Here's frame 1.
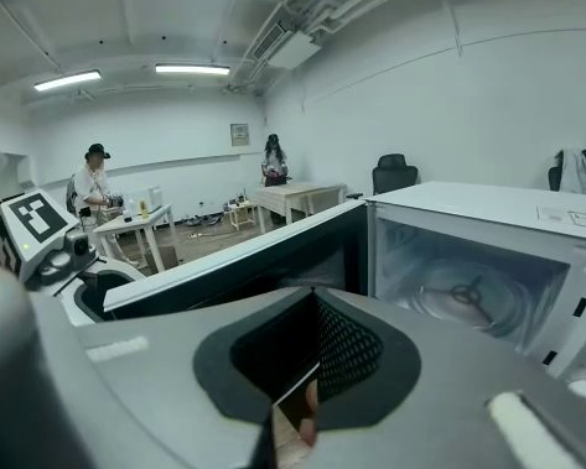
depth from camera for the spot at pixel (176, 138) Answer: Roughly 3.48 m.
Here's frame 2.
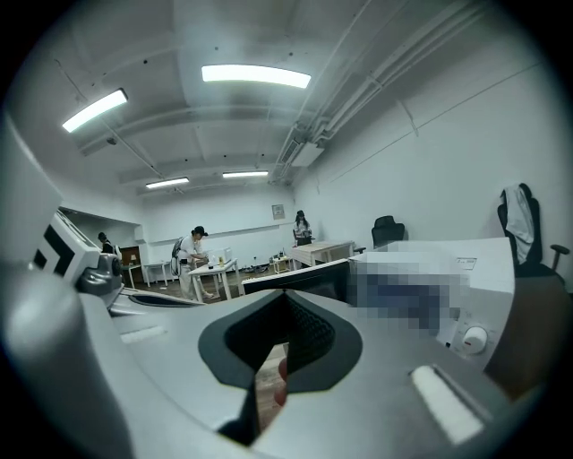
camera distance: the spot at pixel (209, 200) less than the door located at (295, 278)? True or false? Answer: False.
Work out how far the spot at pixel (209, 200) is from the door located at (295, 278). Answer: Roughly 4.94 m.
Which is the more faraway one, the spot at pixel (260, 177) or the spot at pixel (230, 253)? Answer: The spot at pixel (260, 177).
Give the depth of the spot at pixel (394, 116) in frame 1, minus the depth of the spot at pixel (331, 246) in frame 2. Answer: -0.78 m.
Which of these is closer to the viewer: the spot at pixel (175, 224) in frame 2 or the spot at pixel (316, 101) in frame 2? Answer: The spot at pixel (316, 101) in frame 2.
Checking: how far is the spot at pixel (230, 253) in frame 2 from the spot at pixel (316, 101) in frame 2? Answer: Roughly 3.37 m.
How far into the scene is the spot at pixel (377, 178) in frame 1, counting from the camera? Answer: Roughly 1.86 m.
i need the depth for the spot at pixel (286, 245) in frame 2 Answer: Roughly 5.00 m.
